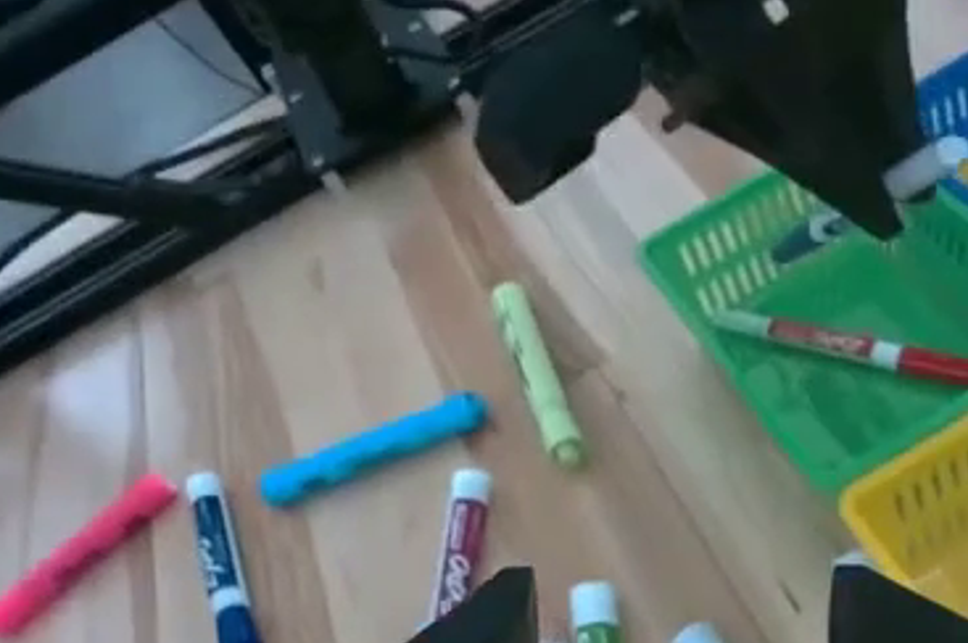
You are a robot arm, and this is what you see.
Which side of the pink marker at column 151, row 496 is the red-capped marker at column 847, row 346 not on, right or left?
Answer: left
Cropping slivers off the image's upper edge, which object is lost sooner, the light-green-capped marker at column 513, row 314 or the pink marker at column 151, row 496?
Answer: the light-green-capped marker
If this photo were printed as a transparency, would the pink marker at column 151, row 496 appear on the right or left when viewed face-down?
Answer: right
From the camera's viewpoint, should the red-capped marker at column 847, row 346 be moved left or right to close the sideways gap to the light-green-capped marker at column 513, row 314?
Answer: left
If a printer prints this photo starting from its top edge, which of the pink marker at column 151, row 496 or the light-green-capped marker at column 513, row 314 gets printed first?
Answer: the light-green-capped marker
